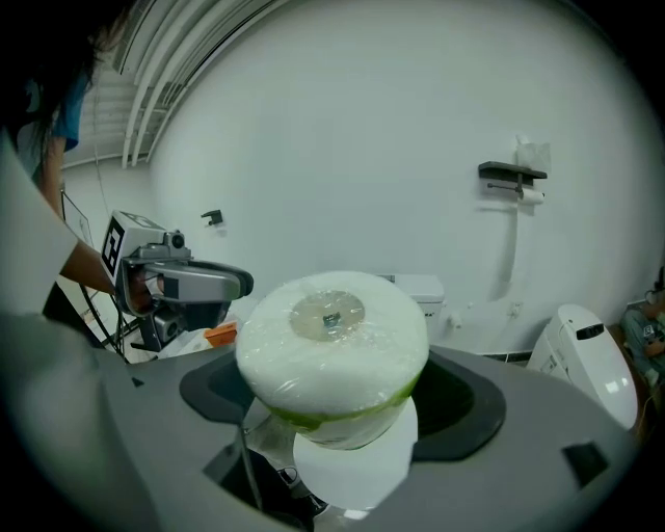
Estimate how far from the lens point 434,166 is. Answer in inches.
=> 19.5
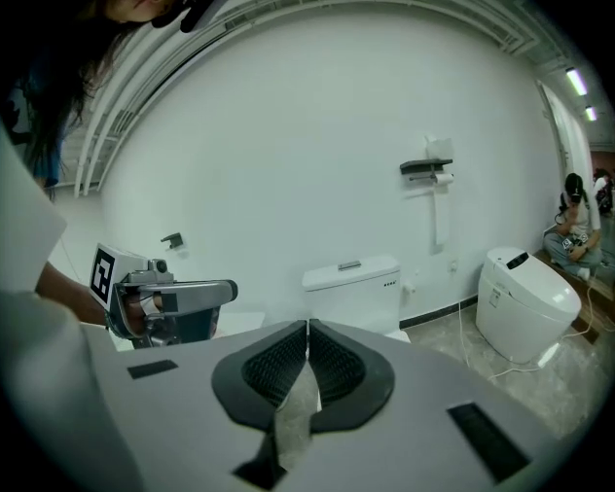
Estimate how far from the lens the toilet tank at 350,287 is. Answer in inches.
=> 19.6
